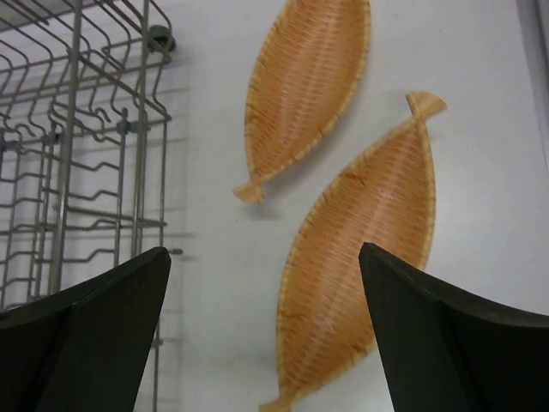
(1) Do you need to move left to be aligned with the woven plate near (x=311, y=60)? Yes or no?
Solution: No.
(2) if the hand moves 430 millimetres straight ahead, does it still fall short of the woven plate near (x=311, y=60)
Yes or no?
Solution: No.
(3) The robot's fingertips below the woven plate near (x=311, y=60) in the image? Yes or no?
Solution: Yes.
